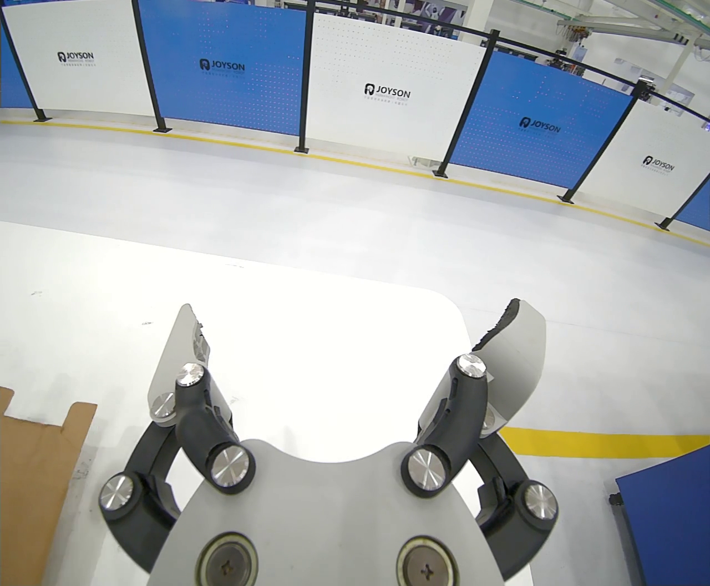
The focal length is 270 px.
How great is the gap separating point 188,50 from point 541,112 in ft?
9.706

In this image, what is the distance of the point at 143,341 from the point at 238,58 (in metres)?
2.617

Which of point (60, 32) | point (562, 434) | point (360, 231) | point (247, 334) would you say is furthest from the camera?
point (60, 32)

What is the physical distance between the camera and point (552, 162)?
2.388m

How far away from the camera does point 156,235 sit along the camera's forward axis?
1.464 meters

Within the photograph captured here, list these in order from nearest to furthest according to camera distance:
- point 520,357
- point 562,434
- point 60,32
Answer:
1. point 520,357
2. point 562,434
3. point 60,32

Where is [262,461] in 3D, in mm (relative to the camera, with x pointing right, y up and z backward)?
(-17, -39, -62)

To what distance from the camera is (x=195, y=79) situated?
216.6cm

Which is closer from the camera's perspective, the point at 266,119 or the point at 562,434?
the point at 562,434

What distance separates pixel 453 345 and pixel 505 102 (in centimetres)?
269.6

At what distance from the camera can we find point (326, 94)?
7.037 feet

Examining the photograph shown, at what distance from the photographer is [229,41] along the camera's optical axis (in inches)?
77.06

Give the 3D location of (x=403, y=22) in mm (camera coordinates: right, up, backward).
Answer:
(494, 1934, -1785)

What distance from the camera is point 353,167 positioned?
238.7 centimetres

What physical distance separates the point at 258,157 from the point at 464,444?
8.538 feet

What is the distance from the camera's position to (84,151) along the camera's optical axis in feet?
6.825

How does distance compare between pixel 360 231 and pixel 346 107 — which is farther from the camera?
pixel 346 107

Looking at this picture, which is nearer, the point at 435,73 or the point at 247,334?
the point at 247,334

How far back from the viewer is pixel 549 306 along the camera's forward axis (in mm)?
1475

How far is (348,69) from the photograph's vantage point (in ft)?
6.589

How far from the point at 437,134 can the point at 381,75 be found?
2.234ft

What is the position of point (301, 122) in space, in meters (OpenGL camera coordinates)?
(-0.311, 1.475, -2.323)

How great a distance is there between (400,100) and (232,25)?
54.70 inches
